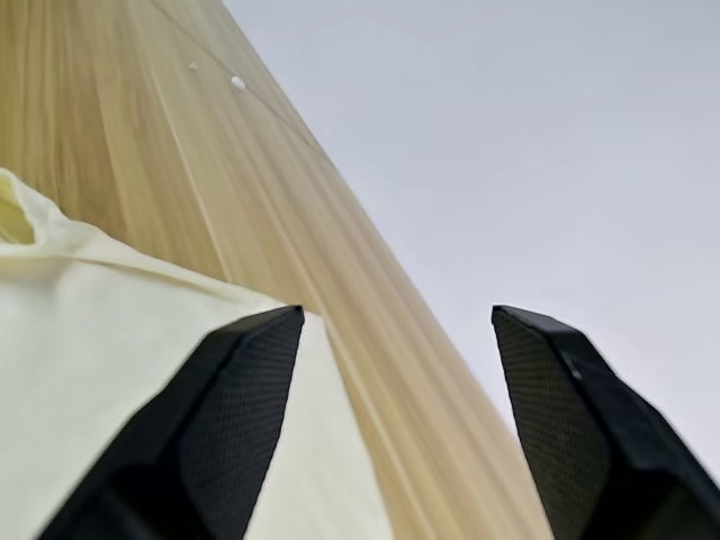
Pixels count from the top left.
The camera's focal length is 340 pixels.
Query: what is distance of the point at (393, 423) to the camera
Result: approx. 35.7 centimetres
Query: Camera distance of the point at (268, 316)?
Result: approx. 8.5 centimetres
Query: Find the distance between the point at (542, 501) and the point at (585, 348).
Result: approx. 3.4 centimetres
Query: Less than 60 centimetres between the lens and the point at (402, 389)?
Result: yes
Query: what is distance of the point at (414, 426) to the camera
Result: approx. 37.9 centimetres
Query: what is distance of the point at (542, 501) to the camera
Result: approx. 7.2 centimetres
